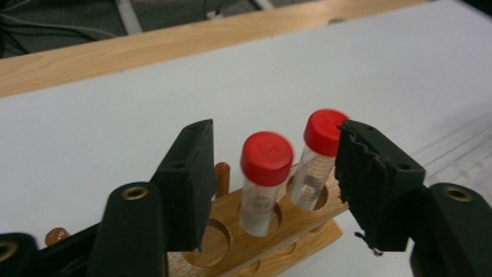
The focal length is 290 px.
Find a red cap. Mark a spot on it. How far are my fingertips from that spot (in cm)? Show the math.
Where the fingertips would meet: at (274, 153), depth ≈ 11.4 cm
Red cap: at (266, 160), depth ≈ 11.1 cm
Ahead = object depth − fingertip depth = 11.1 − 11.4 = -0.3 cm
Right of the fingertips ≈ -0.3 cm
Down from the fingertips ≈ 0.3 cm
Distance = √(ahead² + right² + down²) = √((-0.3)² + (-0.3)² + 0.3²) = 0.5 cm
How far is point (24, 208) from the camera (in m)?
0.219
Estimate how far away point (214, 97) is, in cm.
31.3
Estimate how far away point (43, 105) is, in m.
0.282
